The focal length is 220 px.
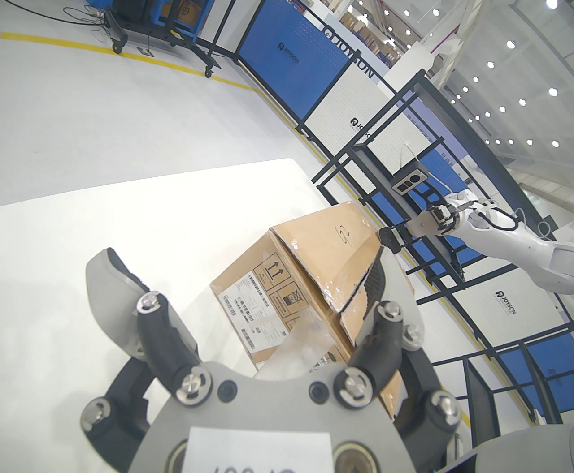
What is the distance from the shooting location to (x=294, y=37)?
2711 mm

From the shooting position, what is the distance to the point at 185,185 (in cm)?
41.8

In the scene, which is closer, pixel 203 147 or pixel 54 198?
pixel 54 198

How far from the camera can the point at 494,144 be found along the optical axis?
438.3cm

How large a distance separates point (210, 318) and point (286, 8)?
12.808ft

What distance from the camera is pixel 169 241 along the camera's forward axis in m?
0.338

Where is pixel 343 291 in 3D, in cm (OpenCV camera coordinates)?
(8.1, 6.0, 25.0)

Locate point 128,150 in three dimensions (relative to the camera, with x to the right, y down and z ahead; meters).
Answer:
(-0.816, -0.503, 1.161)

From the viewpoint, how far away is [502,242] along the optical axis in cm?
43.6

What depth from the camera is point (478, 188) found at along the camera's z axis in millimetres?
2424

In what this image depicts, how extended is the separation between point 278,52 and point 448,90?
418.6 cm

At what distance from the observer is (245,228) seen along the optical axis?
18.03 inches

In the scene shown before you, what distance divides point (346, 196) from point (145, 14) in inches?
110.01

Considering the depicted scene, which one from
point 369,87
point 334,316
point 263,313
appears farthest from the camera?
point 369,87

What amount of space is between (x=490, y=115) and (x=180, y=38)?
19.771ft

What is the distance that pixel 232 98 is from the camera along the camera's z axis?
2.401 m

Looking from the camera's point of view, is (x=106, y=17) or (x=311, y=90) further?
(x=311, y=90)

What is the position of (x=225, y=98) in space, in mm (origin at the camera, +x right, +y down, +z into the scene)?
(-530, -1548, 2288)

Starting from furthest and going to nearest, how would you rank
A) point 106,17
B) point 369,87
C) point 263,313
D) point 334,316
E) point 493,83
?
point 493,83, point 369,87, point 106,17, point 263,313, point 334,316

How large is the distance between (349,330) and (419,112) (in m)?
3.183

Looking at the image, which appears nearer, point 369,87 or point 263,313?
point 263,313

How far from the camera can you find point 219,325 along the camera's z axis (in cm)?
31.7

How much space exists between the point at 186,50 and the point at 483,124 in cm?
595.8
